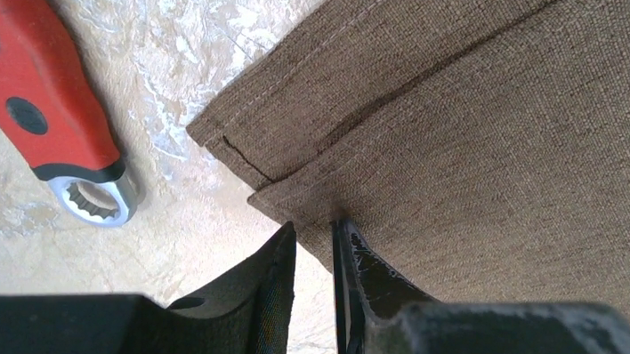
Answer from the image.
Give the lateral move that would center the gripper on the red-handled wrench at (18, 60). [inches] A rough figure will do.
left 3
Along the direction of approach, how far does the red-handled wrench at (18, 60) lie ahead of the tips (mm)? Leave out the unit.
16
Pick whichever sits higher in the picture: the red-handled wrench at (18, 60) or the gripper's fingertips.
the red-handled wrench at (18, 60)
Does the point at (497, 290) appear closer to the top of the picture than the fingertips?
no
